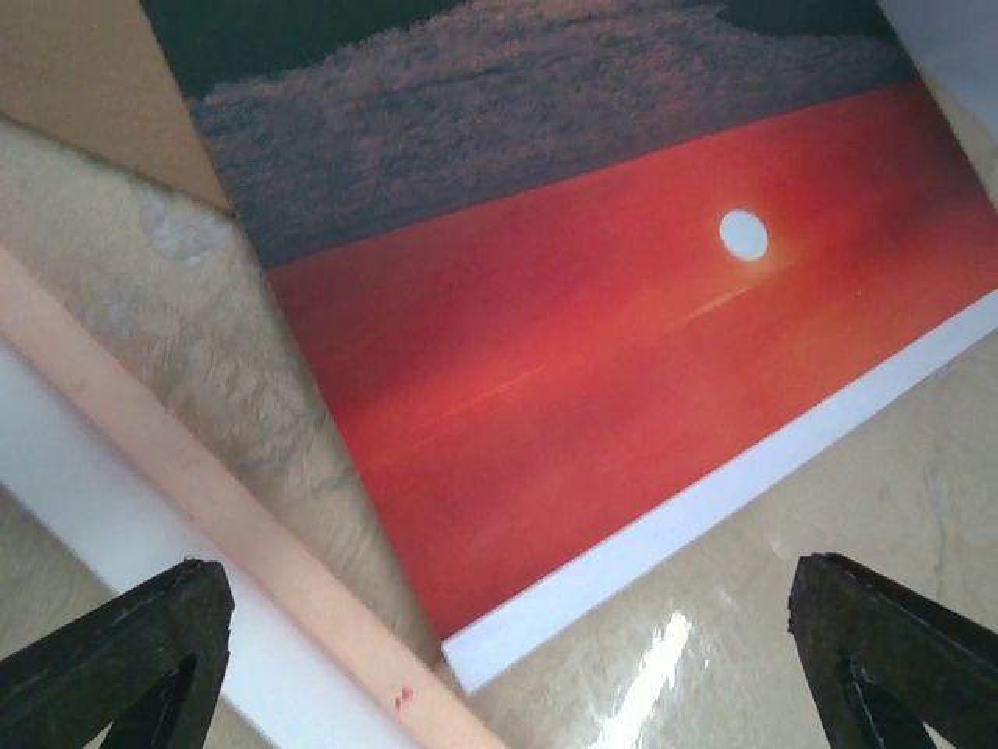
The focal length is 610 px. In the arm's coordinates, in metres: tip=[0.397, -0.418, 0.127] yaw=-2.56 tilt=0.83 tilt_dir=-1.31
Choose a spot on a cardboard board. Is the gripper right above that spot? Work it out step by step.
Cardboard board: at (95, 80)
Where the gripper would land: (399, 590)
Gap right in the picture: about -0.113 m
Gap up in the picture: about 0.164 m
Picture right, in the arm's axes = (cos(yaw), sin(yaw)) = (cos(-2.56), sin(-2.56)) = (-0.836, -0.549)
Picture up, in the arm's axes = (-sin(yaw), cos(yaw)) = (0.549, -0.836)
Move = gap right * picture right + gap up * picture up = -0.113 * (-0.836, -0.549) + 0.164 * (0.549, -0.836) = (0.185, -0.075) m
New position = tip + move = (0.397, -0.418) + (0.185, -0.075) = (0.582, -0.493) m
Distance to move = sqrt(0.185^2 + (-0.075)^2) = 0.200 m
Lined up (within 0.02 m)? 0.200 >= 0.02, so no
